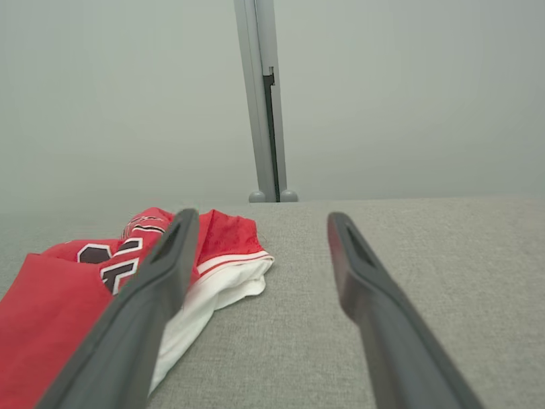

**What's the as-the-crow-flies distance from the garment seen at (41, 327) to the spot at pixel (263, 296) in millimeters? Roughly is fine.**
152 mm

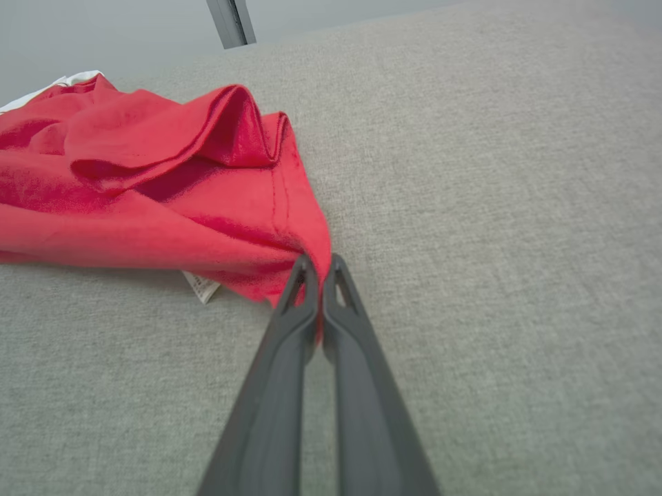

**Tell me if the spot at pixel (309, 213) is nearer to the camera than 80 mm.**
No

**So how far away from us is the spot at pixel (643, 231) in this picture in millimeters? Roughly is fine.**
131 mm

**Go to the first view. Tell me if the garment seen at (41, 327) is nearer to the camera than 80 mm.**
No

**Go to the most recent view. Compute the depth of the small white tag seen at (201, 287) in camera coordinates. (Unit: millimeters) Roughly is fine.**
143 mm

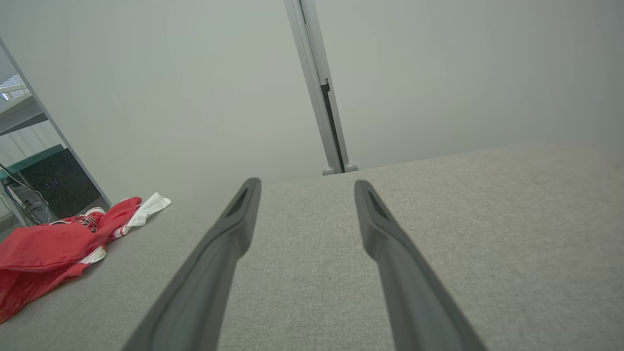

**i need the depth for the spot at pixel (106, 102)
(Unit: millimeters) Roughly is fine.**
761 mm

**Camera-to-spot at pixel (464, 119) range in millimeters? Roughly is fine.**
603 mm

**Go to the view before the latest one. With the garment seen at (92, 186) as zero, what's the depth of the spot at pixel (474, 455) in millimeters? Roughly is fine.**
-57 mm

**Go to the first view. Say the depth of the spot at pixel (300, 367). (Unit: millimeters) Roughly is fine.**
212 mm

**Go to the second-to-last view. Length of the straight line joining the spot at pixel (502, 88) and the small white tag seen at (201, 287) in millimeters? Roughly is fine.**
208 mm

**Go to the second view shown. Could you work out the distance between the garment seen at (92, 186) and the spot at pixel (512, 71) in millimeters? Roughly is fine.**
256 mm

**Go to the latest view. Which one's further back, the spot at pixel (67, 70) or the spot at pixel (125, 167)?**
The spot at pixel (125, 167)

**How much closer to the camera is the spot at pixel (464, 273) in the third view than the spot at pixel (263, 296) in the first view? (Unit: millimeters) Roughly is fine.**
65 mm

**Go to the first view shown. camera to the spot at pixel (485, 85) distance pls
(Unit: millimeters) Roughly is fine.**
563 mm

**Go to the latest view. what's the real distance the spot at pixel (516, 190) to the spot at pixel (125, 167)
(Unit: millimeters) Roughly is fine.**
1136 mm

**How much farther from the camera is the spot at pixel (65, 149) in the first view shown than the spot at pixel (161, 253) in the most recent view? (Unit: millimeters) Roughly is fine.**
394 mm

